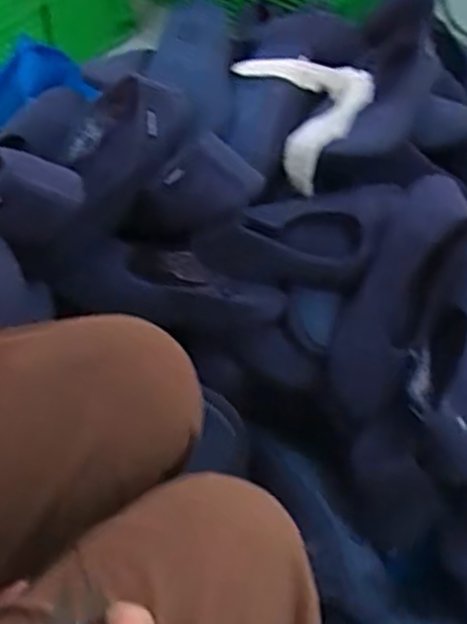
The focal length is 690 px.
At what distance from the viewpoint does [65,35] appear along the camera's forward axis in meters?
1.206

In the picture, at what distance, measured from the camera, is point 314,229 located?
74.7 cm

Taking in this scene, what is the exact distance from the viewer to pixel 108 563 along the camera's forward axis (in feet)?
1.094

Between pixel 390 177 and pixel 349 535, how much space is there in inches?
15.46

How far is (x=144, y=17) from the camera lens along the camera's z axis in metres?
1.325

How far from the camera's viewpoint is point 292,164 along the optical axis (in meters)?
0.750

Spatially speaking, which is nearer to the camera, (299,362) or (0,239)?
(0,239)

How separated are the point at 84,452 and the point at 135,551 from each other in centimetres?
7.6

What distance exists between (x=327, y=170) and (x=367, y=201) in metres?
0.058

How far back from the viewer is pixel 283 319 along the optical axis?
2.397 feet

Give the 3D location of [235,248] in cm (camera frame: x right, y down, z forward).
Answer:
(0.2, -6.6, 71.9)

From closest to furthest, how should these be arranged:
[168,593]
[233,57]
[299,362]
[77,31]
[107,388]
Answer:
[168,593], [107,388], [299,362], [233,57], [77,31]

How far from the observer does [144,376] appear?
410 millimetres

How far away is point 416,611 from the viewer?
28.36 inches

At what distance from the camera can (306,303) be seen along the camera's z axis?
73.8cm

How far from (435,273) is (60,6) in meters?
0.857

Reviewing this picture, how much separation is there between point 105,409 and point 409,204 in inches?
17.66

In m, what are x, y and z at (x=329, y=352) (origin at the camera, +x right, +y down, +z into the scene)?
(0.101, 0.043, 0.722)

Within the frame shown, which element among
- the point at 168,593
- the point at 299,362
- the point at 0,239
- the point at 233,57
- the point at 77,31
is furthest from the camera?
the point at 77,31

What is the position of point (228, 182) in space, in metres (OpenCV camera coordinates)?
(-0.005, -0.127, 0.675)

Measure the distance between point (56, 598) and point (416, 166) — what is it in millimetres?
602

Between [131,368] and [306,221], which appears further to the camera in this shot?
[306,221]

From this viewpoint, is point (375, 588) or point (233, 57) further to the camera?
point (233, 57)
